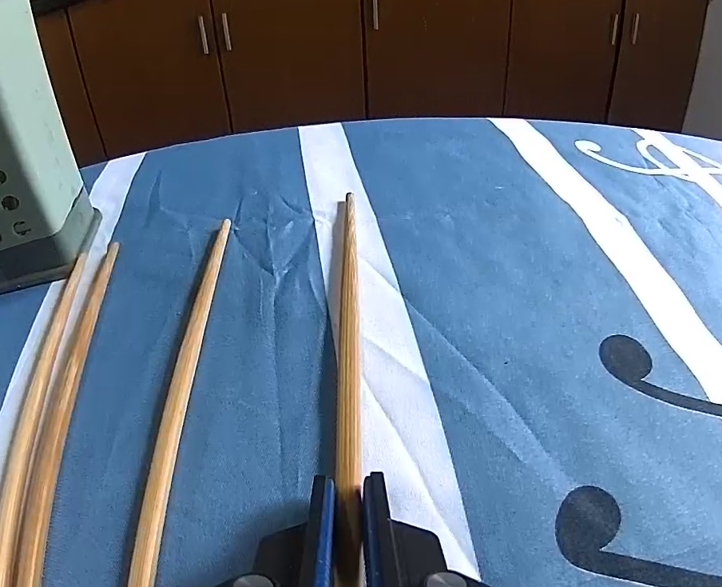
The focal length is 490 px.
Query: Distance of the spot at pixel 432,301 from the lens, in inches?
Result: 7.4 in
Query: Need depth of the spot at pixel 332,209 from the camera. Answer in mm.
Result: 238 mm
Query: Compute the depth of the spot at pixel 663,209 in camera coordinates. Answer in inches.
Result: 9.9 in
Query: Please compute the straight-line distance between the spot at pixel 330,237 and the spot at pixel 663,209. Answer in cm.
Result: 19.6 cm
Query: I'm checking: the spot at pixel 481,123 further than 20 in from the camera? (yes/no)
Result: no
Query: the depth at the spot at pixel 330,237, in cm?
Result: 21.9 cm
